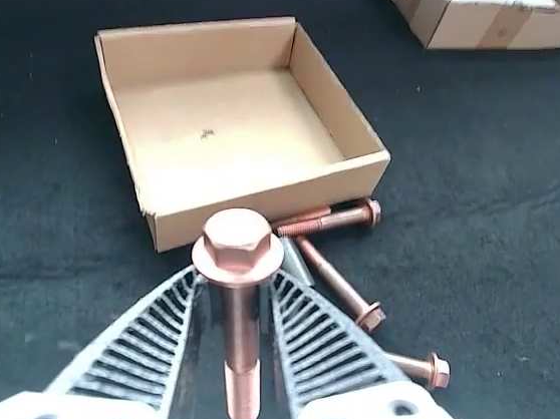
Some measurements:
Compute the depth of the point at (348, 45) in camera coordinates. Tell me briefly. I'd estimate 17.4 inches.
Work out how far the point at (102, 156) is from the camera's viewpoint. Tell me briefly. Close to 11.5 inches.
Depth of the point at (340, 126) from the viewer? Tell me briefly. It's roughly 13.6 inches from the lens.
How far away does the point at (408, 349) sit from the point where this was shot? Tell me briefly. I'd estimate 10.6 inches.
Say how far the point at (559, 244) is from the point at (102, 156). Tell me briefly. I'd say 13.3 inches.
